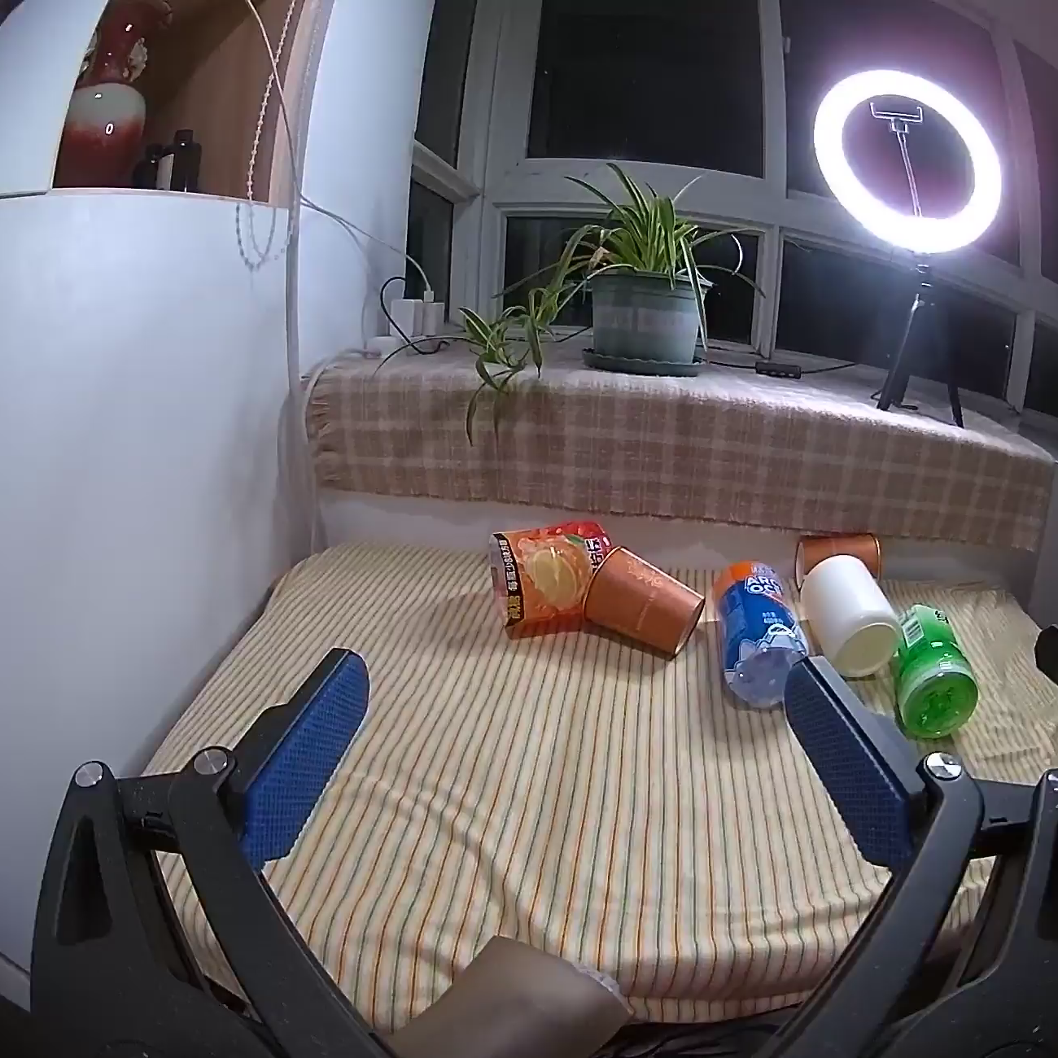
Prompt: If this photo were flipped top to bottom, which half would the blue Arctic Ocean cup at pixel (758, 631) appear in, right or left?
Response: right

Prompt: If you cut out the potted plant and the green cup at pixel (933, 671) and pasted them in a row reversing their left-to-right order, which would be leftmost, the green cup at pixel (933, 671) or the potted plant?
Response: the green cup

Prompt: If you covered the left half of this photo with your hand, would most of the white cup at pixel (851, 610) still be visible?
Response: yes

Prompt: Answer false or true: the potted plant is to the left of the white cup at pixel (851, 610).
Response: true

